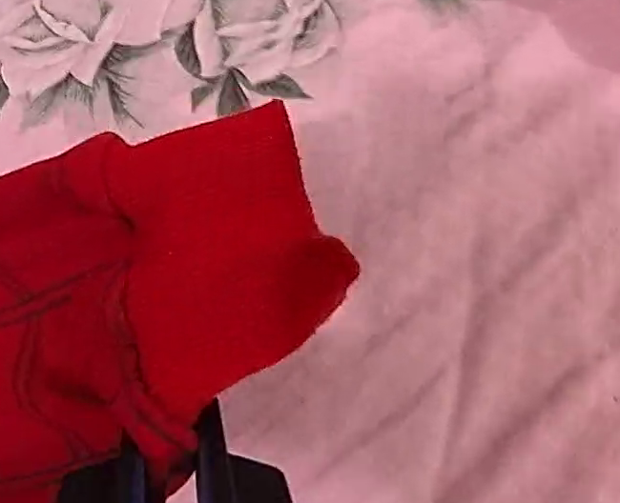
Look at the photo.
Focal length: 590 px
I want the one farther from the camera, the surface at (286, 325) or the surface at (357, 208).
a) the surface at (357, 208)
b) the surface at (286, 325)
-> a
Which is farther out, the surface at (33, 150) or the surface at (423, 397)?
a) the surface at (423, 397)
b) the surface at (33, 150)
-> b
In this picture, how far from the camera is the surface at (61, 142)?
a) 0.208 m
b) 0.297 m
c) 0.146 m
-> a
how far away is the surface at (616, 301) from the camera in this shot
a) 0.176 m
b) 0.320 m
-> a
